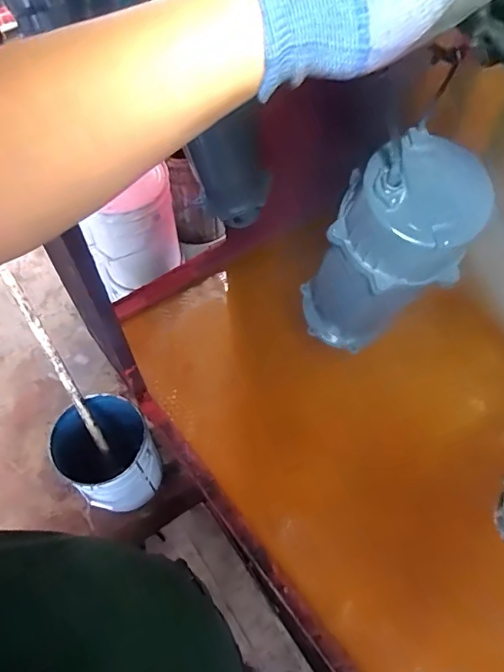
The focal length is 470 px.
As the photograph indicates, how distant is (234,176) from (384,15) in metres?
0.649

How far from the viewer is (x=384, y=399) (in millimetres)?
1272

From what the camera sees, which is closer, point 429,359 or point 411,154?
point 411,154

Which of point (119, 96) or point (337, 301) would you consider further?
point (337, 301)

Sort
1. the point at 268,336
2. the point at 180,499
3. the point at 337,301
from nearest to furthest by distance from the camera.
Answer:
the point at 337,301
the point at 268,336
the point at 180,499

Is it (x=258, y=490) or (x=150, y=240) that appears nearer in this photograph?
(x=258, y=490)

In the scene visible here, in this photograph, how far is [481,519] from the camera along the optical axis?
42.37 inches

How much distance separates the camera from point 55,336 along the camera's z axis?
2008 millimetres

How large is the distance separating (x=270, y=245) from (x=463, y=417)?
2.389ft

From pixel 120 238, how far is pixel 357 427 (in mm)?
913

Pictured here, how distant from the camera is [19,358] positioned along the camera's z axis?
1.909 m

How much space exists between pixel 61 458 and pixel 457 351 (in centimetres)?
115.7

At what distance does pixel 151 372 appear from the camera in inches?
52.45

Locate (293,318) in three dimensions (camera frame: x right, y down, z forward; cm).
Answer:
(11.9, -4.4, 141.8)

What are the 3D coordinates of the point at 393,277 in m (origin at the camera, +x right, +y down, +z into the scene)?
(0.156, -0.061, 0.535)

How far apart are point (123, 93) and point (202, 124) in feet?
0.157

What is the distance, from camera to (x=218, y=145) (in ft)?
2.678

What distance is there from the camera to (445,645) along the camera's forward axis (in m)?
1.057

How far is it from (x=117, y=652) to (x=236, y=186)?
29.97 inches

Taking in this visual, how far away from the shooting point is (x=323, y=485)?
124.6 cm

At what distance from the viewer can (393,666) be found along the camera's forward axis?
109.0 cm

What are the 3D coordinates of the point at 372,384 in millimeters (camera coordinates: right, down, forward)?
(329, 141, 1295)

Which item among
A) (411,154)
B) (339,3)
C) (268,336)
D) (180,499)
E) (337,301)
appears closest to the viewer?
(339,3)
